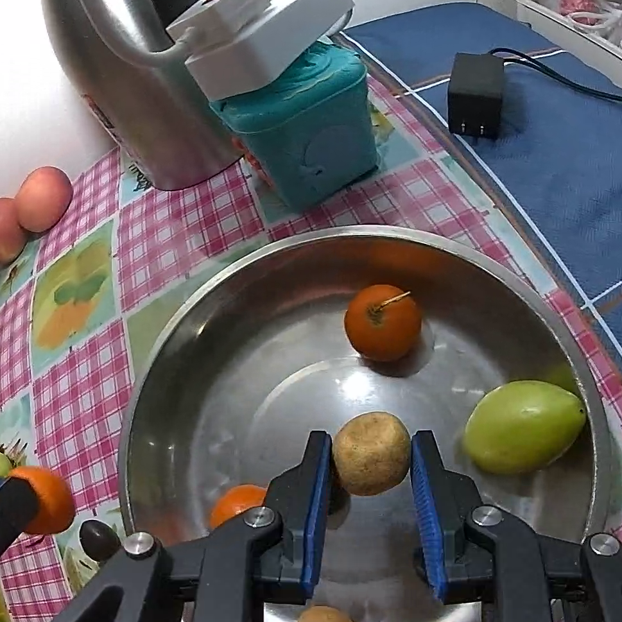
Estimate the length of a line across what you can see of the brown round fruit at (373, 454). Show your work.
Physical span ≈ 2.5 cm
Endpoints: (361, 414), (384, 491)
Span in the image = √((384 − 361)² + (491 − 414)²) = 80 px
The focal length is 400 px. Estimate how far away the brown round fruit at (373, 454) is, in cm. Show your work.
Distance = focal length × physical span ÷ span in the image = 400 × 2.5 ÷ 80 = 12.5 cm
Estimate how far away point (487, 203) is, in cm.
22.6
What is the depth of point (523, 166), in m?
0.232
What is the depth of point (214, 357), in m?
0.210
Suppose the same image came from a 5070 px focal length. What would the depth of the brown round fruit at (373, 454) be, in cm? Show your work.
Distance = focal length × physical span ÷ span in the image = 5070 × 2.5 ÷ 80 = 158.4 cm
